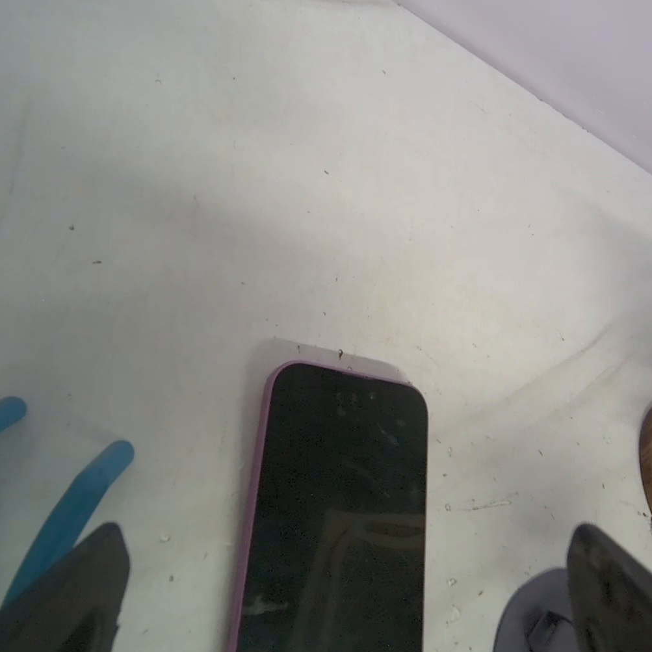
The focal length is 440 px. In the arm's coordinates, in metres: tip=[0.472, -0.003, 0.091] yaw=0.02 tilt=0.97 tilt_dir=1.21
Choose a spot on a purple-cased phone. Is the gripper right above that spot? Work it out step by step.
Purple-cased phone: pixel (333, 524)
Spot straight below the gripper: (265, 533)
Error right in the picture ~ 0.025 m
Error up in the picture ~ 0.001 m
Picture right, in the arm's axes = (cos(yaw), sin(yaw)) = (cos(0.02), sin(0.02)) = (1.000, 0.020)
Picture up, in the arm's axes = (-sin(yaw), cos(yaw)) = (-0.020, 1.000)
Move = error right * picture right + error up * picture up = 0.025 * (1.000, 0.020) + 0.001 * (-0.020, 1.000) = (0.025, 0.002) m
Goal = tip + move = (0.472, -0.003) + (0.025, 0.002) = (0.497, -0.001) m
Distance to move = sqrt(0.025**2 + 0.002**2) = 0.025 m
Lined up (within 0.02 m)? 0.025 >= 0.02, so no
